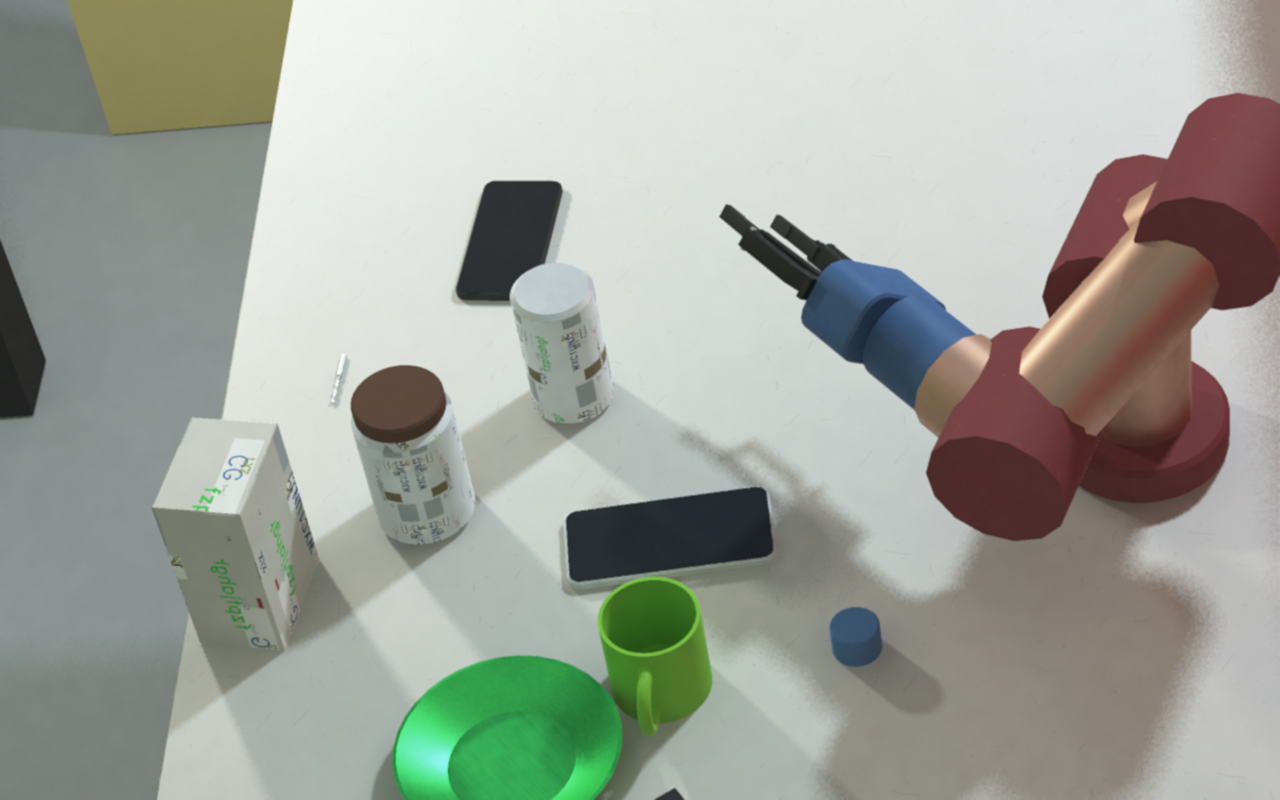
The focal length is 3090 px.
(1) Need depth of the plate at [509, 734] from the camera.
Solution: About 224 centimeters
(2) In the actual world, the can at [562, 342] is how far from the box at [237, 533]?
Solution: About 31 centimeters
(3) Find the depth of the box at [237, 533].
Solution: About 224 centimeters
